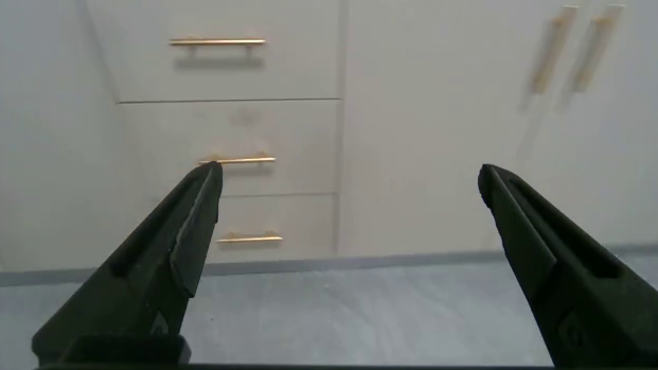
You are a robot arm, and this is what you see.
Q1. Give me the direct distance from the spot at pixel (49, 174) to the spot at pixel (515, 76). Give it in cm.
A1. About 97.8 centimetres, straight-line.

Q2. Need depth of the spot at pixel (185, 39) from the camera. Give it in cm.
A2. About 58.4 centimetres from the camera.

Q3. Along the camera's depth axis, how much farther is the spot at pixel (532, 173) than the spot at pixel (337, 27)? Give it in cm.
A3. Close to 25.5 centimetres.

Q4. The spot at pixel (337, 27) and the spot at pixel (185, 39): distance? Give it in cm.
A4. Straight line: 25.9 centimetres.

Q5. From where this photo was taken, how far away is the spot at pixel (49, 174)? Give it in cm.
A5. Roughly 71.9 centimetres from the viewpoint.

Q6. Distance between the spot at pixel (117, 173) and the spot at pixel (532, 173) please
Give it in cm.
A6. Roughly 95.8 centimetres.

